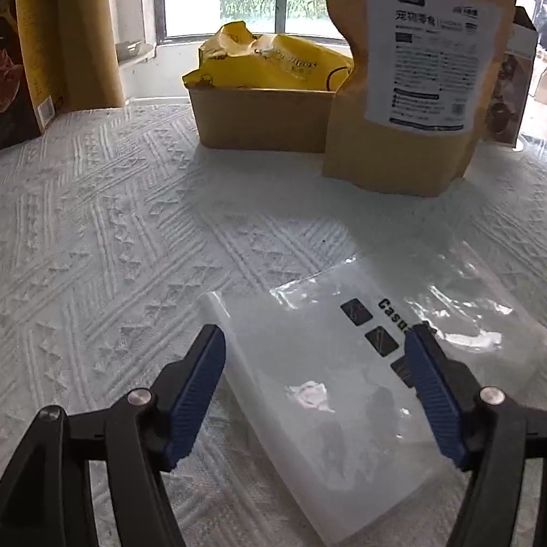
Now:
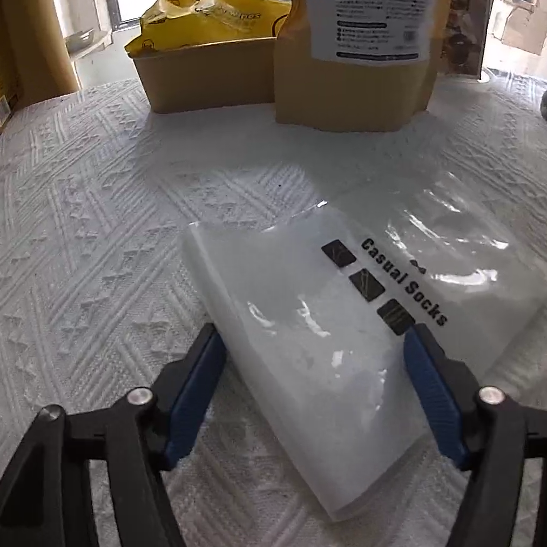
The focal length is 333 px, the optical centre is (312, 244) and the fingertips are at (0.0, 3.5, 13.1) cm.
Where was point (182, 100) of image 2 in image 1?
[233, 138]
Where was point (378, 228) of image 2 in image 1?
[395, 289]
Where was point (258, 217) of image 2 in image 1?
[302, 270]
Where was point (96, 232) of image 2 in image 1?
[141, 259]
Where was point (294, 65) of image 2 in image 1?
[348, 123]
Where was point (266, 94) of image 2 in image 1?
[316, 145]
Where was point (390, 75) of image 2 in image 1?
[436, 144]
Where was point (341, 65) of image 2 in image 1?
[392, 130]
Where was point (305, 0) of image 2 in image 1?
[366, 64]
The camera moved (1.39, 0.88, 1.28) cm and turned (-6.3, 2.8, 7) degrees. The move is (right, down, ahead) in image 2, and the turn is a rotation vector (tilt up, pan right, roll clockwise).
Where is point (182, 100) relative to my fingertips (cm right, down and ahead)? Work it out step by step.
In image 1: (233, 138)
Lens distortion: too large to triangulate
Depth by eye ~ 23.0 cm
Right of the camera ~ -10.3 cm
Down from the camera ~ -11.3 cm
Offset = (right, down, depth) - fingertips = (-10.3, -11.3, 23.0) - (0.0, 3.5, 13.1) = (-10.3, -14.8, 9.9) cm
Is that point where the fingertips would close? no
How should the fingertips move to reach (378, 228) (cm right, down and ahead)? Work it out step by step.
In image 1: (395, 289)
Lens distortion: too large to triangulate
Depth by eye ~ 16.1 cm
Right of the camera = (x - centre x) * depth / focal length = (378 - 312) * 16.1 / 333 = 3.2 cm
Down from the camera = (y - centre y) * depth / focal length = (228 - 244) * 16.1 / 333 = -0.8 cm
Offset = (right, down, depth) - fingertips = (3.2, -0.8, 16.1) - (0.0, 3.5, 13.1) = (3.2, -4.3, 3.0) cm
Is that point where the fingertips would close? no
